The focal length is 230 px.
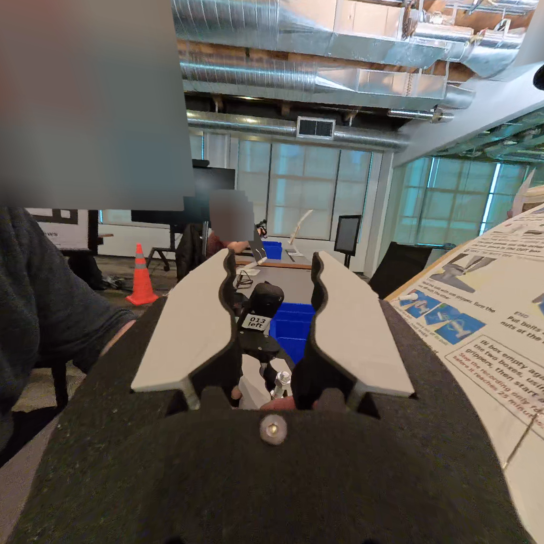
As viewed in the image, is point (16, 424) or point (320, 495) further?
point (16, 424)

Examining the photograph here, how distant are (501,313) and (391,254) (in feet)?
4.458

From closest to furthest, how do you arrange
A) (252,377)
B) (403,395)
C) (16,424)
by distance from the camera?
(403,395) < (252,377) < (16,424)

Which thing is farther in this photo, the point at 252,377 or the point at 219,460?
the point at 252,377

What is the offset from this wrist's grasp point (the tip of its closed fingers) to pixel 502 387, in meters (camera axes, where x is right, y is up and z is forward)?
(0.169, -0.097, 0.026)

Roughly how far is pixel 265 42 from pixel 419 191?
4.192 meters

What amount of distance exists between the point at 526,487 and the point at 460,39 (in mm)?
3411

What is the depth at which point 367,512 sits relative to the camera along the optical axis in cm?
3.9

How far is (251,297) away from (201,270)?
0.229 meters

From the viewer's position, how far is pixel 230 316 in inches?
3.20

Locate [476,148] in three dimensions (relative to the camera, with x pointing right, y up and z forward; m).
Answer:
(3.674, 2.225, 4.097)

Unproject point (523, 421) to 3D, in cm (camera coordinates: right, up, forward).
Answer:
(16.1, -9.6, 14.7)

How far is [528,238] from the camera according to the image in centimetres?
26.4

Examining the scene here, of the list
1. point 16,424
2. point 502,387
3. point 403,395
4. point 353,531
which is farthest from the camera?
point 16,424

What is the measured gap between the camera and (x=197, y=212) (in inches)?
147.05

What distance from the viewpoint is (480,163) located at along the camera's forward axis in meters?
4.707

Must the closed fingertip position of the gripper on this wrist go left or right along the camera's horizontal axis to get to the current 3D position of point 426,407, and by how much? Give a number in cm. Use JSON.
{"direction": "right", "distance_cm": 3.8}

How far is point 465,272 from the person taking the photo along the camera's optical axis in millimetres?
291

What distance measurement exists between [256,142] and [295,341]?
5288mm

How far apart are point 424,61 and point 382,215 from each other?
2.831 m

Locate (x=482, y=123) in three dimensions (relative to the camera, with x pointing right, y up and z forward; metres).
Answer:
(2.614, 1.843, 2.835)

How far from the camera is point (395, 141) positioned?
424.9 centimetres

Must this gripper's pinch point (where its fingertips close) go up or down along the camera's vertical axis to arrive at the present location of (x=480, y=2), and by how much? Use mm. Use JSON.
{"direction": "up", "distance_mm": 2404}

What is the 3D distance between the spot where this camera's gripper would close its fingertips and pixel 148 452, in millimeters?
111

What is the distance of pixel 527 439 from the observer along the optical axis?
139 millimetres

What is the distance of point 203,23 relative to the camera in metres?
2.184

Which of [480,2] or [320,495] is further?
[480,2]
